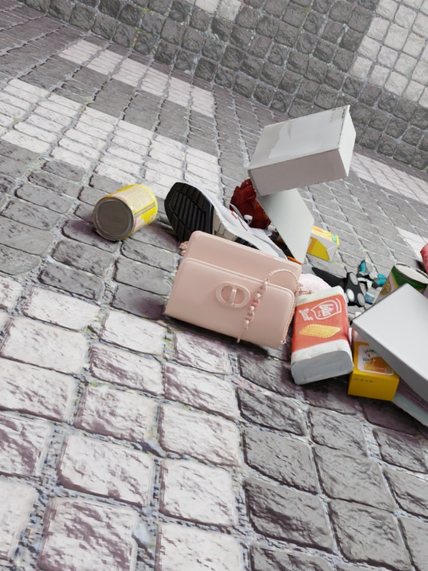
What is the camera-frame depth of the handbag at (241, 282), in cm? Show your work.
Edges: (176, 272), (293, 309)
True span parallel to the image plane ≈ 16.8 cm
Span in pixels = √((293 - 176)² + (309 - 272)²) = 123 px
Focal length ≈ 730 px
Depth = focal length × true span / span in pixels = 730 × 16.8 / 123 = 99.7 cm
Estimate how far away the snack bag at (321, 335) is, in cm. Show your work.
Edges: (317, 292), (324, 380)
True span parallel to the image plane ≈ 11.9 cm
Span in pixels = √((324 - 317)² + (380 - 292)²) = 88 px
Depth = focal length × true span / span in pixels = 730 × 11.9 / 88 = 98.7 cm
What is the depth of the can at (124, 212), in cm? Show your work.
Edges: (94, 228), (155, 196)
True span parallel to the image plane ≈ 10.3 cm
Span in pixels = √((155 - 94)² + (228 - 196)²) = 69 px
Depth = focal length × true span / span in pixels = 730 × 10.3 / 69 = 109.0 cm
